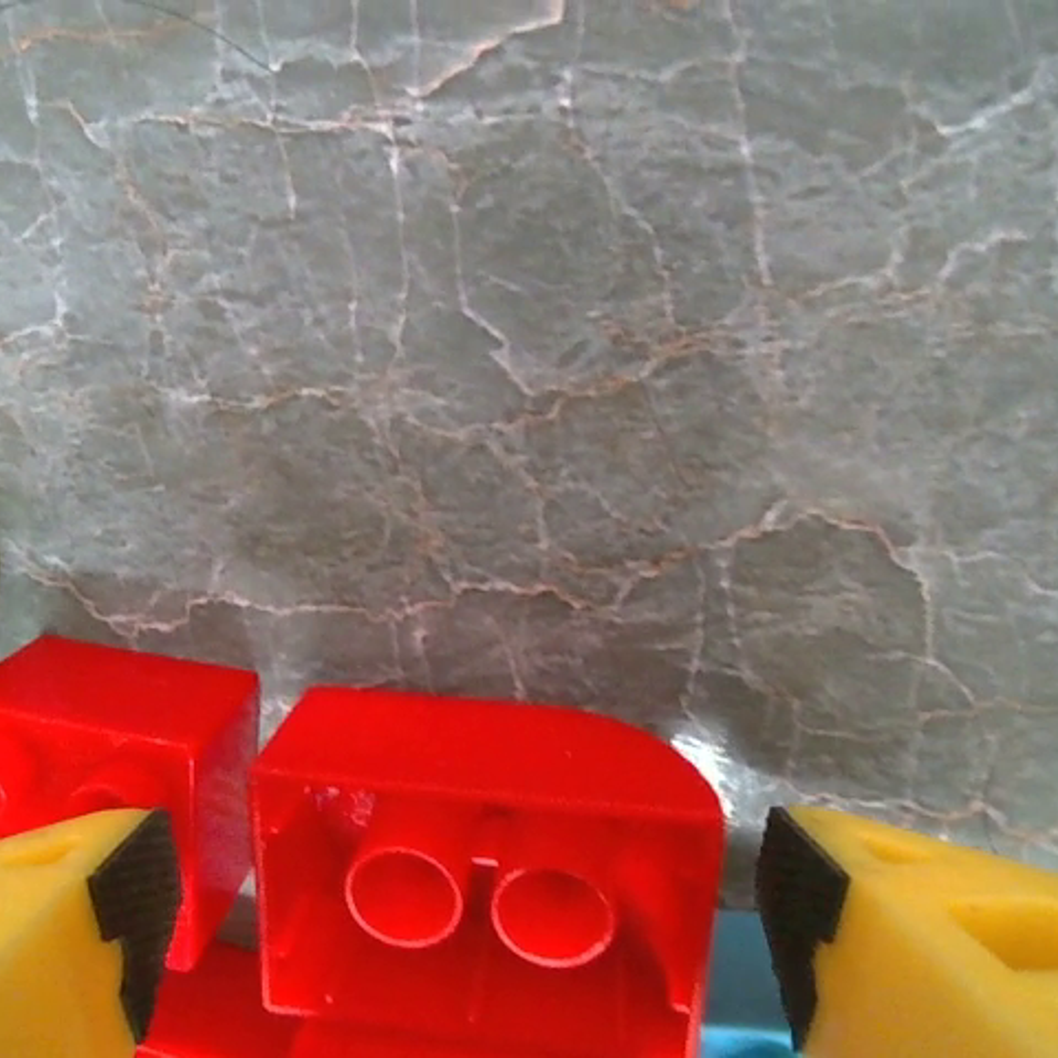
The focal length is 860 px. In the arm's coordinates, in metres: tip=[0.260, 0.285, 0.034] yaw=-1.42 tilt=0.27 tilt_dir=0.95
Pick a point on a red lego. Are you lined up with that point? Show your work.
Red lego: at (488, 871)
Going straight down, the gripper lands at: (466, 845)
Gap right in the picture ≈ 0.002 m
Gap up in the picture ≈ -0.004 m
Picture right, in the arm's axes = (cos(yaw), sin(yaw)) = (cos(-1.42), sin(-1.42)) = (0.150, -0.989)
Picture up, in the arm's axes = (-sin(yaw), cos(yaw)) = (0.989, 0.150)
Move = gap right · picture right + gap up · picture up = 0.002 · (0.150, -0.989) + (-0.004) · (0.989, 0.150) = (-0.004, -0.003) m
Goal = tip + move = (0.260, 0.285) + (-0.004, -0.003) = (0.256, 0.282) m
Length of the move = √((-0.004)² + (-0.003)²) = 0.005 m
Lined up (within 0.02 m)? 0.005 < 0.02, so yes
